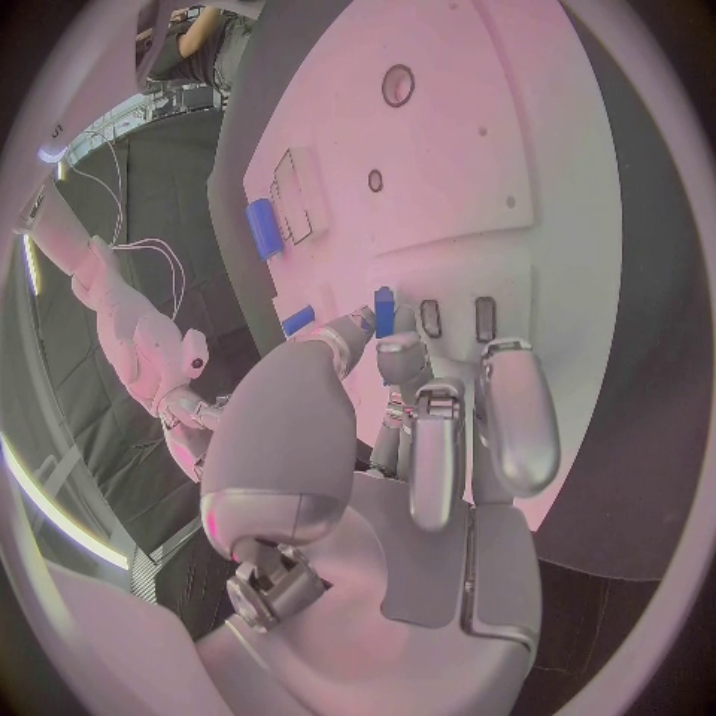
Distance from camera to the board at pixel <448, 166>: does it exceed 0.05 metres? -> Yes
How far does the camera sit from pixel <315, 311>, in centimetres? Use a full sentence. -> The estimated depth of pixel <315, 311> from the camera is 23.0 centimetres.
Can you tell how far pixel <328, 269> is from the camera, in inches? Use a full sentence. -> Pixel <328, 269> has a depth from the camera of 7.8 inches.
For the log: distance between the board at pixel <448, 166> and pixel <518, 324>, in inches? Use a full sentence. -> The direct distance between the board at pixel <448, 166> and pixel <518, 324> works out to 3.1 inches.
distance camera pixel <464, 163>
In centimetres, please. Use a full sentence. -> In this image, the depth of pixel <464, 163> is roughly 7.7 centimetres.
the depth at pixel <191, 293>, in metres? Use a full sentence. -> The z-distance from the camera to pixel <191, 293> is 0.816 metres.
